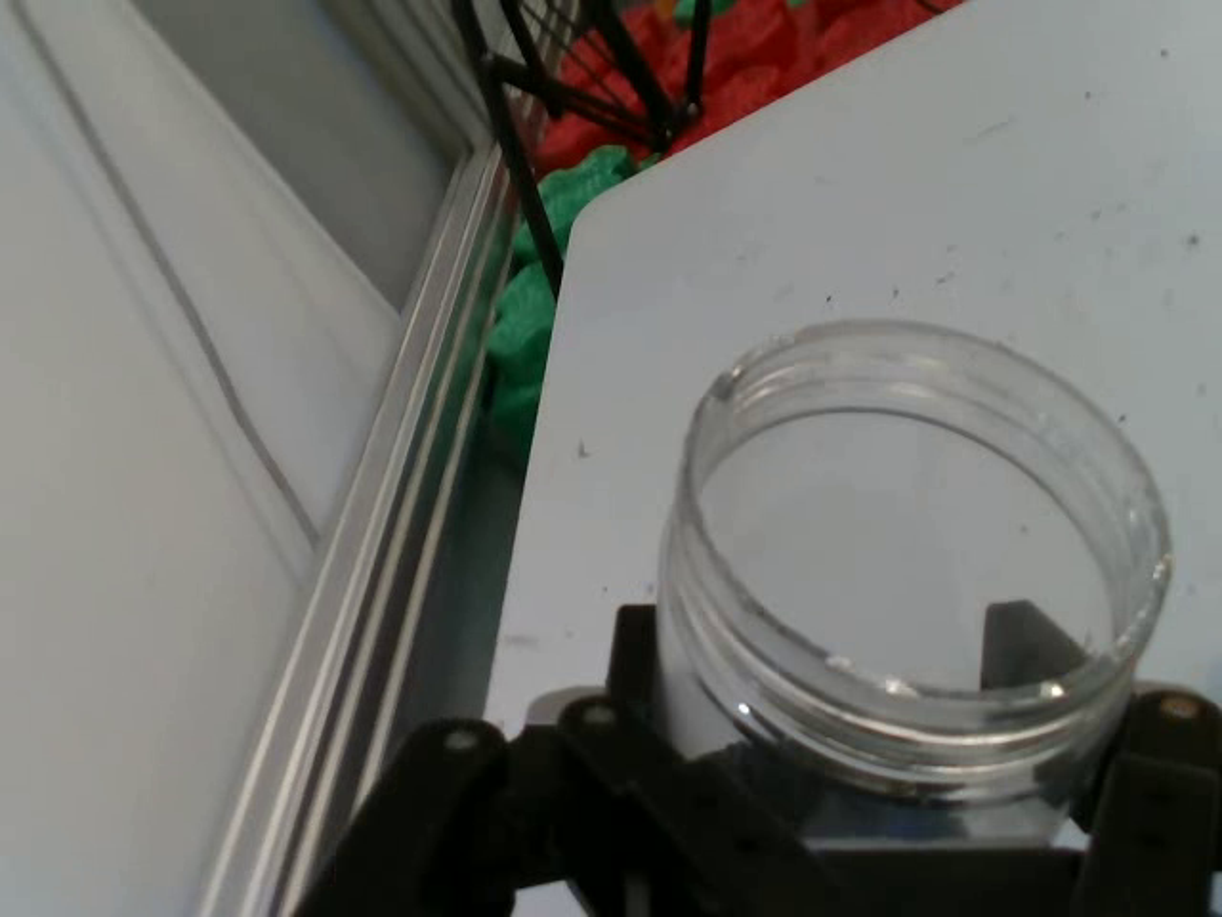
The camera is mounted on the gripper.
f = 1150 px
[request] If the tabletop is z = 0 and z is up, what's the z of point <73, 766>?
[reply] 3.1 in
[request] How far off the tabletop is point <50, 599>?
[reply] 5.0 in
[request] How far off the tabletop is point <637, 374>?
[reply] 0.0 in
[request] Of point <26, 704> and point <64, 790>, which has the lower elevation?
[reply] Point <64, 790>
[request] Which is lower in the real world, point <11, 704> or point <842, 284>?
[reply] Point <842, 284>
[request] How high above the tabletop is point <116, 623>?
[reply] 3.5 in
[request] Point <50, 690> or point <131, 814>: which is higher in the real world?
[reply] Point <50, 690>
